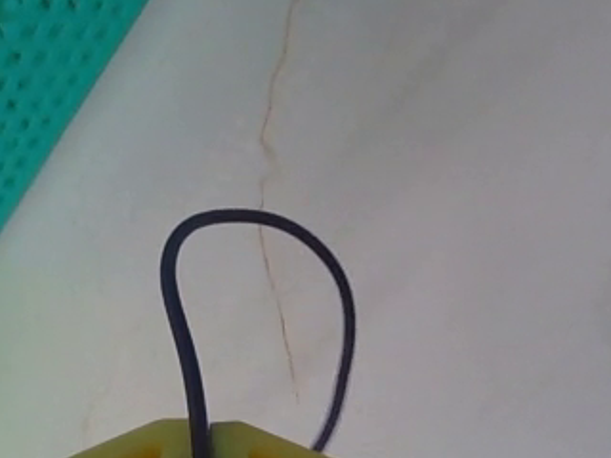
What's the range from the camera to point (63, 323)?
about 30.2 centimeters
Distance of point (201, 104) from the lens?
about 26.2 centimeters
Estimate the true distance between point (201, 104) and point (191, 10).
about 3.4 centimeters
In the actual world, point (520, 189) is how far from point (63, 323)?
about 18.8 centimeters
